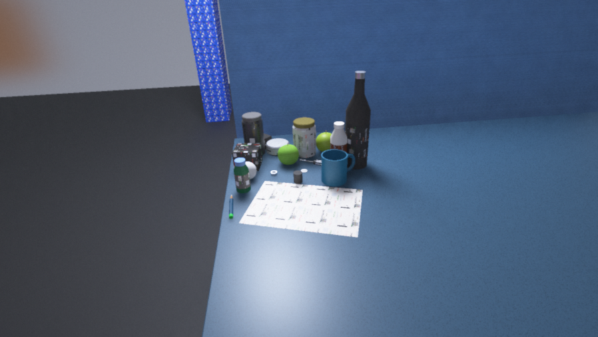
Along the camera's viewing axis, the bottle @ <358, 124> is 974 millimeters out.
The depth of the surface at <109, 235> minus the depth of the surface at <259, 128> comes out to 869 millimeters.
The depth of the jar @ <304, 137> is 1086 millimeters.
